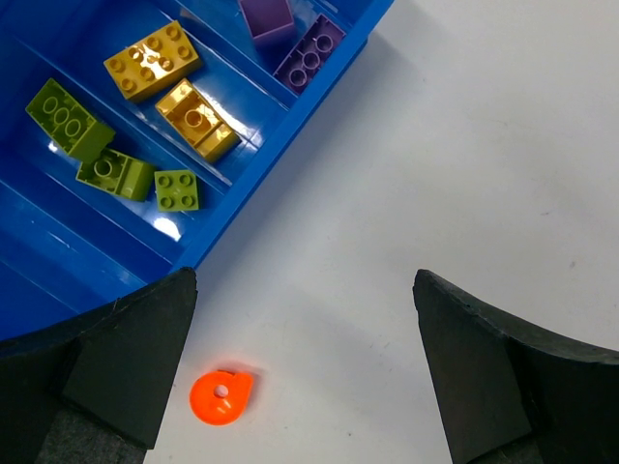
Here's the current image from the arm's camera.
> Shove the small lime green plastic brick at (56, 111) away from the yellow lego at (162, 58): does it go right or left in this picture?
left
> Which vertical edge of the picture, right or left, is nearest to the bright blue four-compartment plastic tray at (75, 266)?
left
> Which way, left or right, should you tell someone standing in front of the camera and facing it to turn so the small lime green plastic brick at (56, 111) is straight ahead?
right
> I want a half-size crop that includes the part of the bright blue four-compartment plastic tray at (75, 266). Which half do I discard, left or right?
right
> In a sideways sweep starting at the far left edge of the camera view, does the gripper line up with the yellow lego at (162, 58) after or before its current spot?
before
